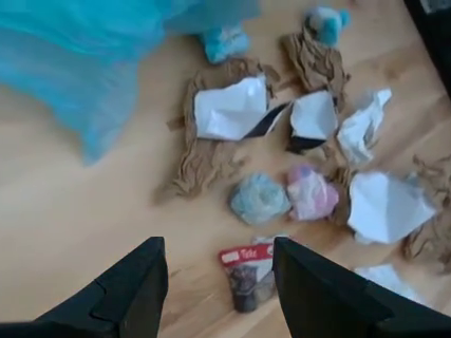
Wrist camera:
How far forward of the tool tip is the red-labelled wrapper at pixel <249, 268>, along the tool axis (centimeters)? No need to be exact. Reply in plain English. The along-axis distance from the fingertips to the red-labelled wrapper at pixel <249, 268> works out to 15 centimeters.
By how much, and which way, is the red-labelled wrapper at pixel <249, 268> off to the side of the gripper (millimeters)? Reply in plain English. Compared with the fingertips, the red-labelled wrapper at pixel <249, 268> sits off to the side by 38 millimeters right.
